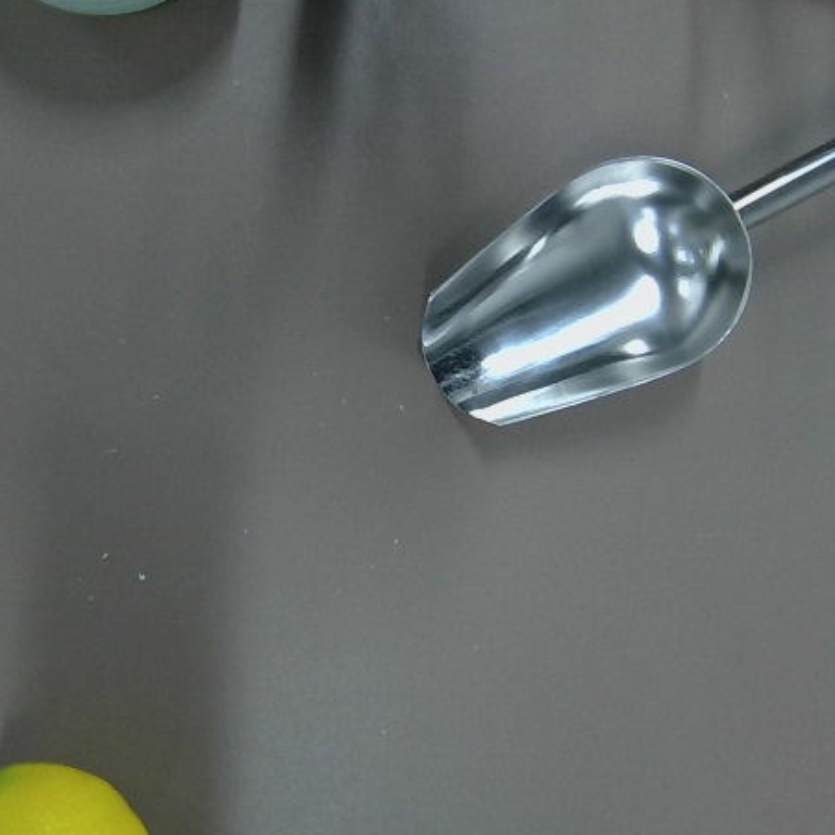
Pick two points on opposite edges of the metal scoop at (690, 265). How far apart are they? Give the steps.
True span ~ 8.8 cm
Edge pixels: (636, 158), (726, 336)
Span in the image = sqrt((726 - 636)**2 + (336 - 158)**2) = 199 px
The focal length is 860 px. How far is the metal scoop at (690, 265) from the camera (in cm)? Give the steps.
Depth = focal length * true span / span in the image = 860 * 8.8 / 199 = 38.0 cm
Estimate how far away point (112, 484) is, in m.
0.394
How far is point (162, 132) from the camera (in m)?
0.409
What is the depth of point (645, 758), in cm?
39.7
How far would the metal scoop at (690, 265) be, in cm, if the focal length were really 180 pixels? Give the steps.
Depth = focal length * true span / span in the image = 180 * 8.8 / 199 = 8.0 cm
